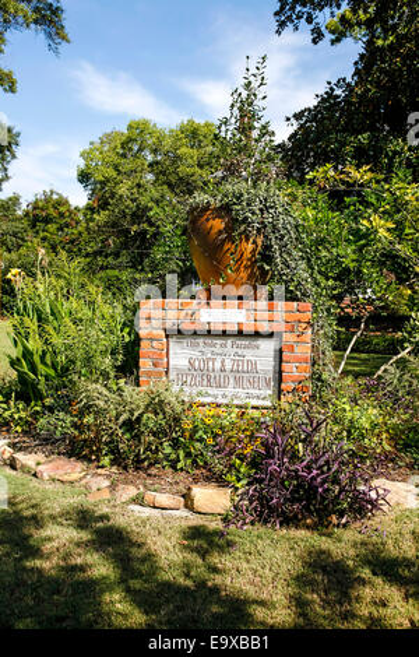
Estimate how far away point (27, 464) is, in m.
3.97
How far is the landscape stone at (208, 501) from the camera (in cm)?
319.9
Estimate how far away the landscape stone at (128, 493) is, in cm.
342.4
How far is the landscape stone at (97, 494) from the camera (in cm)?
340.0
